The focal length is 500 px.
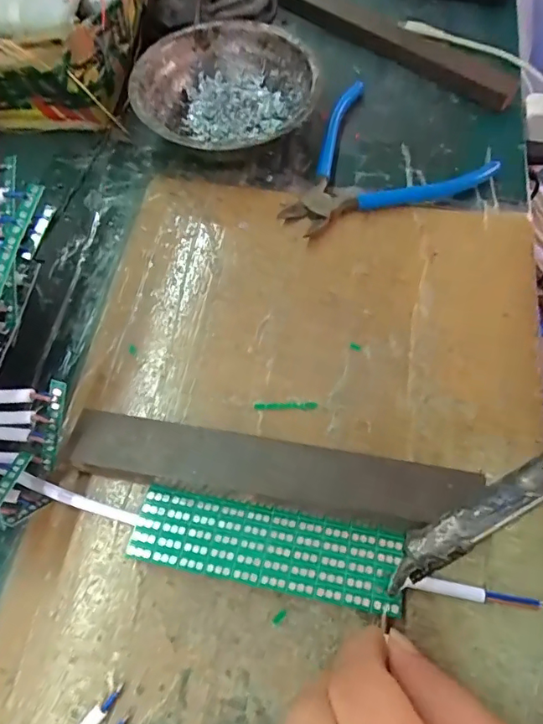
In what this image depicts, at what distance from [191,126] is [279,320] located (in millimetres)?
175

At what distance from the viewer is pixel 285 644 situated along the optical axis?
22.8 centimetres

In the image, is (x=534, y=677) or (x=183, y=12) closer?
(x=534, y=677)

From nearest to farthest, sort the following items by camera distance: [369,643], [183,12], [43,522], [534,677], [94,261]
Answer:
[369,643] < [534,677] < [43,522] < [94,261] < [183,12]

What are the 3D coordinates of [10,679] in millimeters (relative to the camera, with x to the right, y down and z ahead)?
(-118, 143, 226)

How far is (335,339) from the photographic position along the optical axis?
0.969 ft

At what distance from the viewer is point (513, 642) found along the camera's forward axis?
22.6cm

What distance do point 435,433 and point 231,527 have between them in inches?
4.66

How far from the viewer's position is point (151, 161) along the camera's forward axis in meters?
0.362

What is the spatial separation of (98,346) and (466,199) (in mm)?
259

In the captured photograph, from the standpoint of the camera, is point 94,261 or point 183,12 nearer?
point 94,261

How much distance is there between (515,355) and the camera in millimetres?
290

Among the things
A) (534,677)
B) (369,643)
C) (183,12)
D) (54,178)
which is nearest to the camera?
(369,643)

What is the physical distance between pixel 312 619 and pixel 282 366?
130 mm

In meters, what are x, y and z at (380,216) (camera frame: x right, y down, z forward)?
(0.072, -0.096, 0.331)

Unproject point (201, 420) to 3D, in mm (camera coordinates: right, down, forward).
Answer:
(-39, 32, 276)

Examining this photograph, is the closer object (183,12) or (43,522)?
(43,522)

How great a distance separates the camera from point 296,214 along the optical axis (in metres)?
0.330

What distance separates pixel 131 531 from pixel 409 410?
158 mm

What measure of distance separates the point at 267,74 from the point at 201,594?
356 millimetres

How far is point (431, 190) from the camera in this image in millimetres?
334

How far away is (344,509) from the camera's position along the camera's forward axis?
0.791ft

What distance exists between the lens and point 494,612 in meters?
0.231
